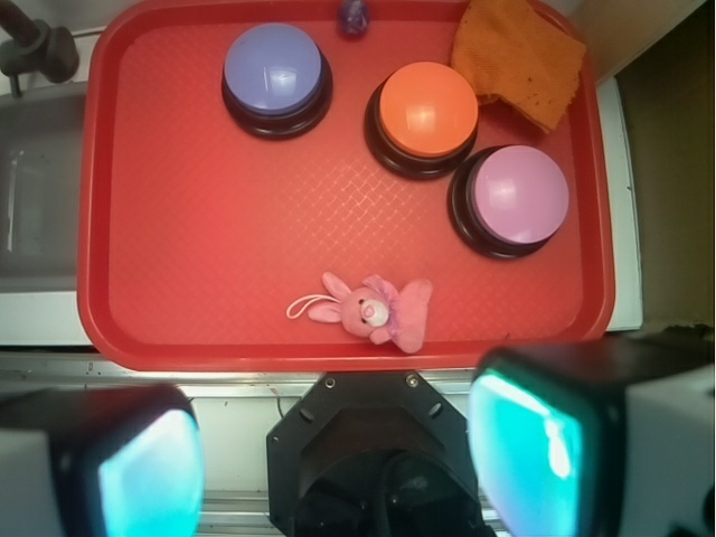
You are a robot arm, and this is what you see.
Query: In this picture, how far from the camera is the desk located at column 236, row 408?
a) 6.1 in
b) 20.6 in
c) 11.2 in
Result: c)
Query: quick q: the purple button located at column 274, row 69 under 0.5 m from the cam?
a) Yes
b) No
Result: a)
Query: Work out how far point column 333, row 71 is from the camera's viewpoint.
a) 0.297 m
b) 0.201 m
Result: a)
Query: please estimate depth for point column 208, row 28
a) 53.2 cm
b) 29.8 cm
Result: b)
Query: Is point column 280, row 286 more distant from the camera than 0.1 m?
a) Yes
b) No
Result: a)
